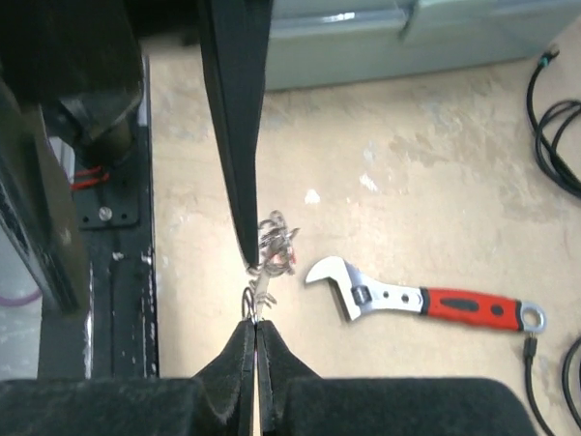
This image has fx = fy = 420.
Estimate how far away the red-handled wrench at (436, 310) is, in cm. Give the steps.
Actual span: about 24.7 cm
Edge pixels: (305, 279), (533, 333)
Apparent span = sqrt((533 - 305)^2 + (333 - 279)^2) = 234 px
Depth = focal length * actual span / apparent span = 420 * 24.7 / 234 = 44.3 cm
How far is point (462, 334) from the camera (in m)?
0.437
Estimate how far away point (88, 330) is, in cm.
41.3
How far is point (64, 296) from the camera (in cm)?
12.4
